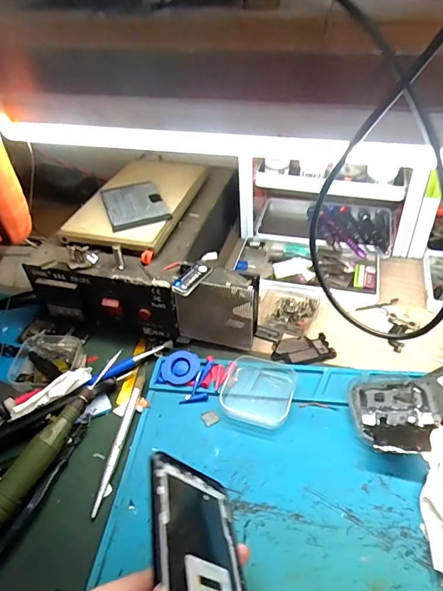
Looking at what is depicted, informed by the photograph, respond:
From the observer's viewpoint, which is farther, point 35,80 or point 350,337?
point 350,337

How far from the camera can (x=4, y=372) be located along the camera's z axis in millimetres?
427

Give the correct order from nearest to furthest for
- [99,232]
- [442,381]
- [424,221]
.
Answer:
[442,381] < [99,232] < [424,221]

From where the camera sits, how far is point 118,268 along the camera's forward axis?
42.3cm

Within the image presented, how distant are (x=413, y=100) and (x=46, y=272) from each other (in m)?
0.363

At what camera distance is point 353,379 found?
39.7 centimetres

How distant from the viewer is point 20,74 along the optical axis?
319 mm

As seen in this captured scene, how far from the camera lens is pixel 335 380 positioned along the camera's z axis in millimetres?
403

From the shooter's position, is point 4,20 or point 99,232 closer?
point 4,20

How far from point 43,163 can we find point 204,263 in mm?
256

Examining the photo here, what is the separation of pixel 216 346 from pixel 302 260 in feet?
0.597

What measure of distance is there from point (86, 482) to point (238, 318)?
198 mm

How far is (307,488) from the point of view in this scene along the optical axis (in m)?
0.332

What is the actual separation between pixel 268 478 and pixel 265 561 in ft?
0.194

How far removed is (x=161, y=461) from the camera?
277mm

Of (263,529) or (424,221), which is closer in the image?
(263,529)

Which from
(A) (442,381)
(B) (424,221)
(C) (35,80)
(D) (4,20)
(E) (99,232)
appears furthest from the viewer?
(B) (424,221)

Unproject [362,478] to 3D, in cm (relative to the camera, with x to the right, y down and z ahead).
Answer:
(11.3, 14.7, 33.7)

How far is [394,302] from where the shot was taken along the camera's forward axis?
489mm

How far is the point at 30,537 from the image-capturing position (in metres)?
0.318

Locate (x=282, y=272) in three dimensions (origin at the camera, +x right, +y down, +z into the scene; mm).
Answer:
(78, -30, 539)

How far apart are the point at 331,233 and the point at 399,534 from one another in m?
0.362

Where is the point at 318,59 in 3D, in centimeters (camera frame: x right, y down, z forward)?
(5.6, -13.6, 24.2)
